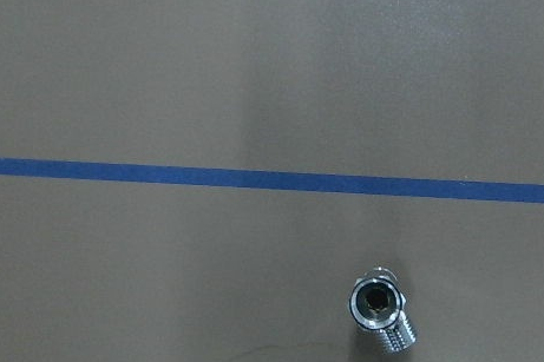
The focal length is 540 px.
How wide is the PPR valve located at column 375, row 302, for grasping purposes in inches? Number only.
1.0

